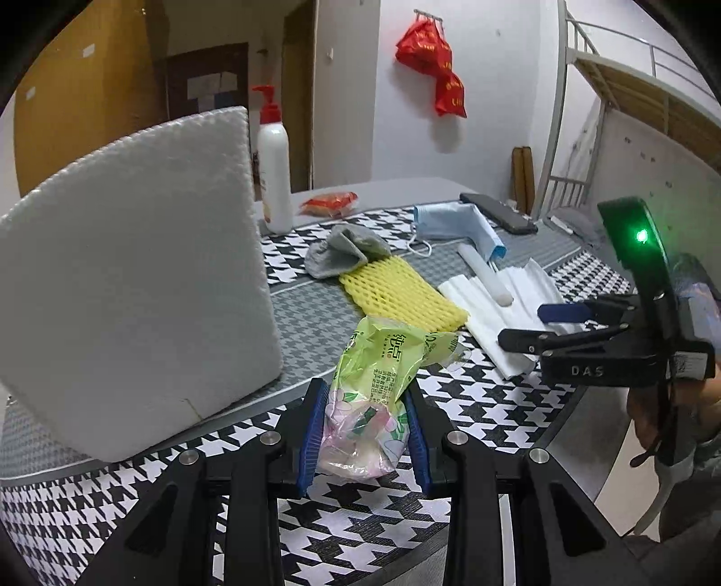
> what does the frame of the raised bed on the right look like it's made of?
The bed frame looks like it's made of metal tubing.
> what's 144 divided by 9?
144 divided by 9 is 16.
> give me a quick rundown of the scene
A gripper is holding a green and white plastic packet over a table with a black-and-white houndstooth covering. Cloths, a face mask, a pump bottle and a large white foam piece sit on the table, and a second handheld gripper is visible on the right. Behind it are a loft bed and red bags hanging on a wall.
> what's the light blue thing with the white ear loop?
It's a disposable face mask.
> Work out how far the sheet @ [491, 316] is from the spot at pixel [587, 303]. Use a full sentence.
The estimated distance from the spot at pixel [587, 303] to the sheet @ [491, 316] is 9.5 cm.
